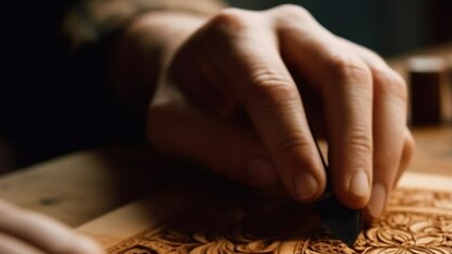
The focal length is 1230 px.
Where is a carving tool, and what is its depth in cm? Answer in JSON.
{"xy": [337, 213], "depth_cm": 64.8}
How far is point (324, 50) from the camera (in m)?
0.70
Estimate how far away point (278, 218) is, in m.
0.68
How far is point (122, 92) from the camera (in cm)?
86.6
